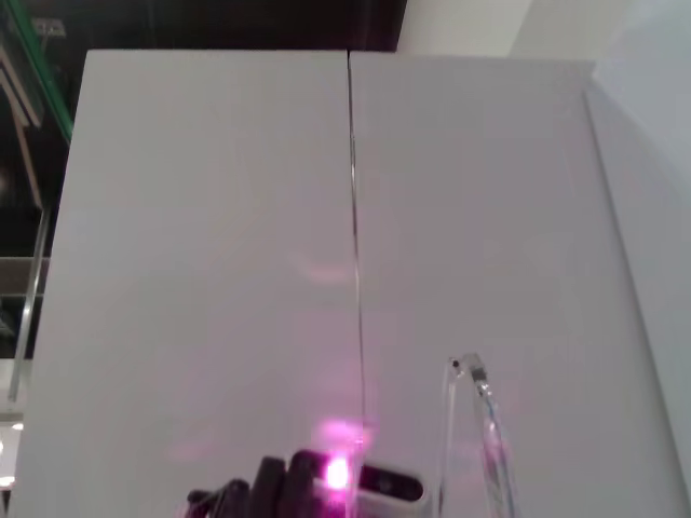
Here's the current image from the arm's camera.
Please report the distance between the lens and the surface at column 488, row 99.
93.9 centimetres
How far does the surface at column 271, row 44 lie from the point of view of this shot?
307.2 centimetres
Between the surface at column 39, row 502 and the surface at column 5, row 51, what's the distance?
288.2 centimetres
